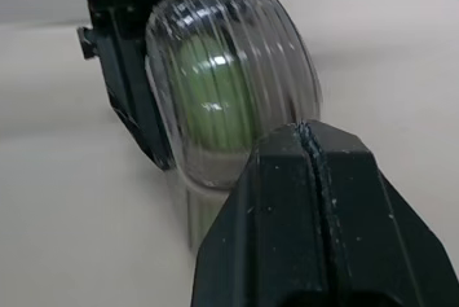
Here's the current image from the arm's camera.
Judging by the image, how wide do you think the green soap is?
About 0.8 in.
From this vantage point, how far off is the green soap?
About 5.2 in.
